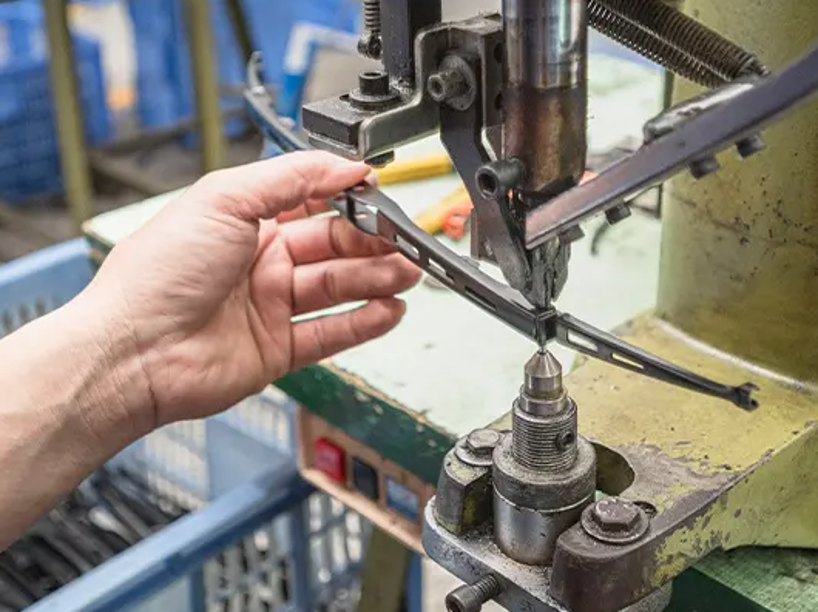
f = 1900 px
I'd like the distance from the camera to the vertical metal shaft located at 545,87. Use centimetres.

Maybe 95.4 cm.

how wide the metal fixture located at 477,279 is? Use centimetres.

Just about 1.8 cm.

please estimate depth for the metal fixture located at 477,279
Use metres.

That's 1.084 m.

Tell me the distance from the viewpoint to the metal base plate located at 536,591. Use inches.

It's about 39.0 in away.

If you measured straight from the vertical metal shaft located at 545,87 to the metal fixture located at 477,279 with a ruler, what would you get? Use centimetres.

Just about 16.9 cm.

